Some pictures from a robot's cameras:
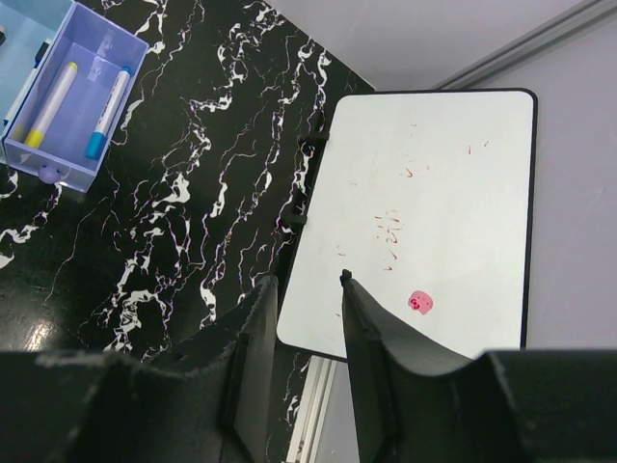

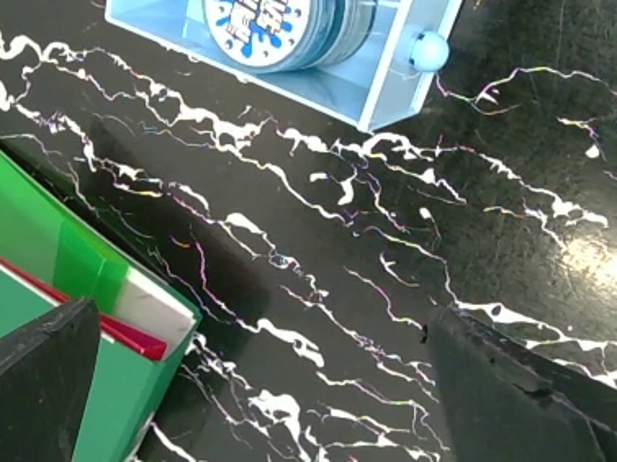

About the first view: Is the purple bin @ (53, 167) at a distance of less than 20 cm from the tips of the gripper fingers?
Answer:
no
